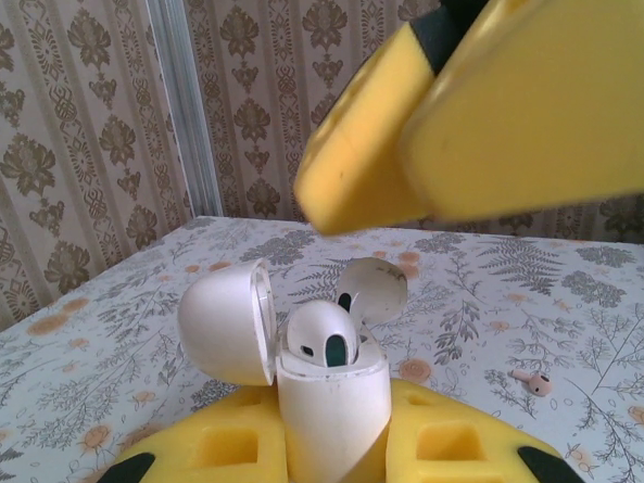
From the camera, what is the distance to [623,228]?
58.4 centimetres

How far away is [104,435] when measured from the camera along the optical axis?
0.319 m

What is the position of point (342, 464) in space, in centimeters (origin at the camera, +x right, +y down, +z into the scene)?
(0.3, 3.6, 6.7)

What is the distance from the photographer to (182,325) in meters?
0.073

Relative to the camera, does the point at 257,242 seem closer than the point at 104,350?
No

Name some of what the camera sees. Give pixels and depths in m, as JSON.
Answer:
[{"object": "tiny pale pinkish bud", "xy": [535, 383], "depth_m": 0.316}, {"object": "fern-and-flower printed desk", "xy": [118, 357], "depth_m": 0.406}]

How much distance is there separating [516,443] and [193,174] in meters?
0.770

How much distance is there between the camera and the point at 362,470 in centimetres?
6.8

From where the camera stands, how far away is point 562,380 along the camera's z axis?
0.329 metres

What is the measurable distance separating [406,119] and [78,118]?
0.579 m

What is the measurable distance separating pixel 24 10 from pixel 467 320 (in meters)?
0.597

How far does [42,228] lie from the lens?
52.4 cm

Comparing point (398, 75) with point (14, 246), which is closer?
point (398, 75)

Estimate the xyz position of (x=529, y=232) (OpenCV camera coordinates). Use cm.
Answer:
(31.2, -1.3, 63.1)

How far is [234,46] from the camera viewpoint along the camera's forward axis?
675 millimetres

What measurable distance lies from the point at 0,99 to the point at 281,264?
1.207 ft

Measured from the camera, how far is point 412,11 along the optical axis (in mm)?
566

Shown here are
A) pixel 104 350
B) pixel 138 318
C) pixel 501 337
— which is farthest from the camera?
pixel 138 318
